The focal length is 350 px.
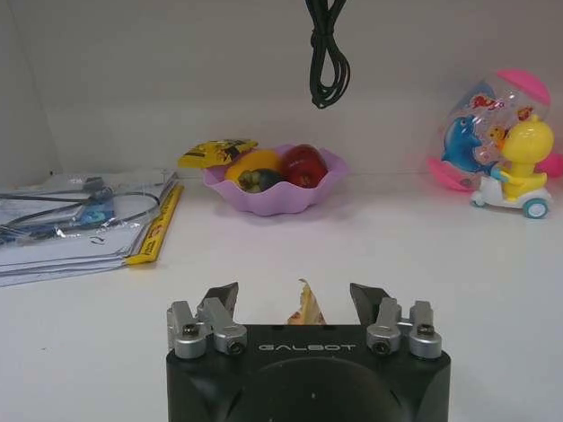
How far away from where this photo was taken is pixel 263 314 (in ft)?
1.004

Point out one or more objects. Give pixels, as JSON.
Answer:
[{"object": "small yellow wrapper", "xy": [306, 306]}]

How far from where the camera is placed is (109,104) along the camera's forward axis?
2.043ft

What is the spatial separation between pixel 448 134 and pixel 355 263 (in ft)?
0.872

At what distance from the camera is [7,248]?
40.6 centimetres

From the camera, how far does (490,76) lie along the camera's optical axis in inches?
19.91

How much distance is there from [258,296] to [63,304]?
186mm

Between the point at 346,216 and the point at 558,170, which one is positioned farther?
the point at 558,170

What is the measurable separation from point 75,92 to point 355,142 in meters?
0.504

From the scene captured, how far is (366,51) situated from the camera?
1.835 feet

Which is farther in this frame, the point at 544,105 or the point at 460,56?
the point at 460,56

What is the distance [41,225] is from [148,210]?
0.128m

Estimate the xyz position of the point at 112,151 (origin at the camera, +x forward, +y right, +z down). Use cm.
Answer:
(65.7, -31.9, -11.3)

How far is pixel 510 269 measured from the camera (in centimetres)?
35.2

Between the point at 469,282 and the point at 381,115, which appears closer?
the point at 469,282

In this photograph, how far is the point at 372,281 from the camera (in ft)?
1.128

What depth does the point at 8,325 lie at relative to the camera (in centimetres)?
30.4

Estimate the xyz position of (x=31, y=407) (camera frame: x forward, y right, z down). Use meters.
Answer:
(0.232, -0.168, 0.132)
